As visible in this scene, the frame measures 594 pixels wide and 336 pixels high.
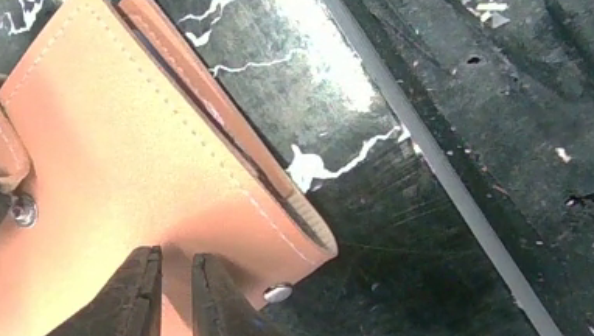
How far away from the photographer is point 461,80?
0.147 metres

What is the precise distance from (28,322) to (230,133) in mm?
73

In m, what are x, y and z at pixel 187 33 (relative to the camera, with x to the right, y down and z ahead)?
(-0.025, -0.030, 0.151)

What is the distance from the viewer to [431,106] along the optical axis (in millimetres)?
150

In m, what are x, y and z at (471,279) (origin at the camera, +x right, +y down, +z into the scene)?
(0.035, 0.023, 0.144)

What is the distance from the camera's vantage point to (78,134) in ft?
0.493

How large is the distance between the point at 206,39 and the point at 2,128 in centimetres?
5.4

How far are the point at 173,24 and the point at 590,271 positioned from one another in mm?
104

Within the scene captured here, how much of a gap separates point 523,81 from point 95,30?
91 millimetres

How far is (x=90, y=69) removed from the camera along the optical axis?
14.8 centimetres

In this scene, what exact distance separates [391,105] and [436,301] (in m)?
0.042

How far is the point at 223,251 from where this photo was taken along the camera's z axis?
146 mm

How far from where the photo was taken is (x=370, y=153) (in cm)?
14.5

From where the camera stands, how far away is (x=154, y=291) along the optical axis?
0.124 meters

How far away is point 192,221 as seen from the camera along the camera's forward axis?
146 millimetres

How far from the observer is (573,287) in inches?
6.05

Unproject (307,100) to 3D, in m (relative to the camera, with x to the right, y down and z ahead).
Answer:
(0.002, -0.014, 0.146)

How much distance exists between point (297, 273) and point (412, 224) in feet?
0.085
